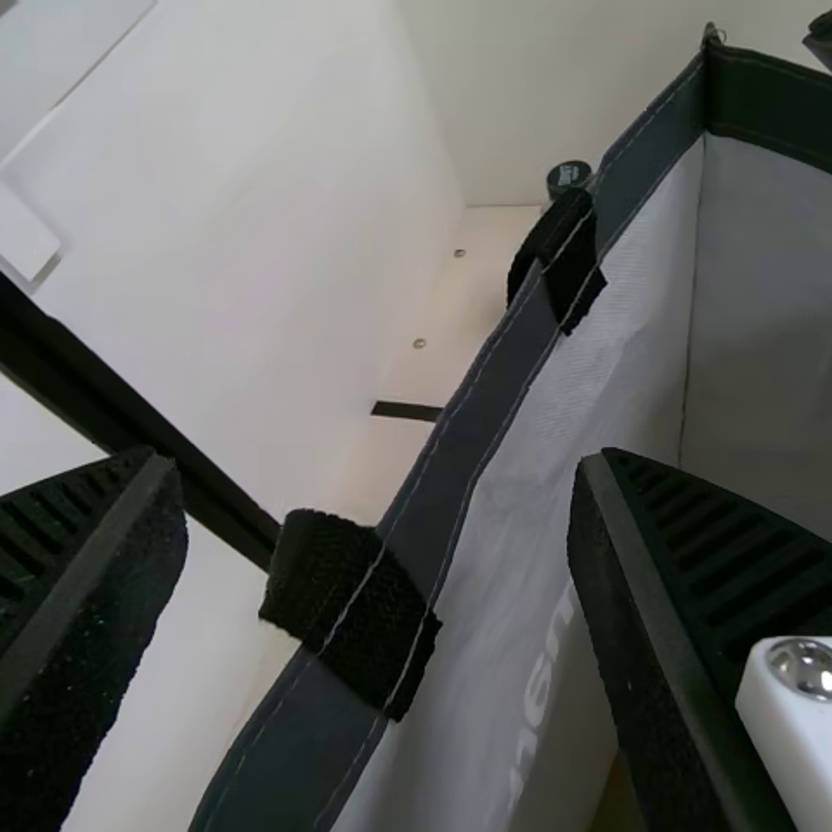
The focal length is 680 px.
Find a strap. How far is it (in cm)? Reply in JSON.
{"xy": [342, 593], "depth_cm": 13.7}
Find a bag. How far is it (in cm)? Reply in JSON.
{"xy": [746, 312], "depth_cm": 27.4}
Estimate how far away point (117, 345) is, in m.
0.429
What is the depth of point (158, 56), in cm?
43.6
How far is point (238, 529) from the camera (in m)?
0.535
